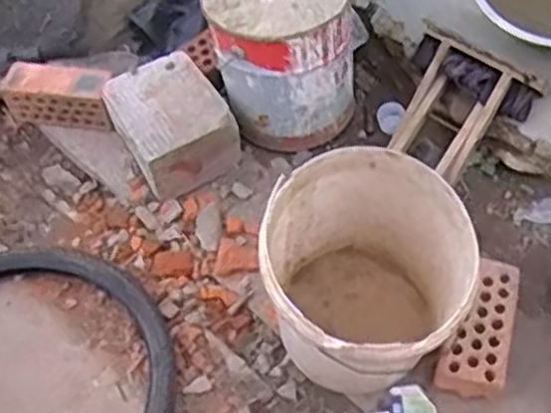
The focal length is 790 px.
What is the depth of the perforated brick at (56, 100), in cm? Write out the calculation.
Opposite edges: (0, 90), (103, 100)
True size ≈ 23.6 cm
Apparent size = √((103 − 0)² + (100 − 90)²) = 103 px
Distance = focal length × true size ÷ apparent size = 790 × 23.6 ÷ 103 = 181.0 cm
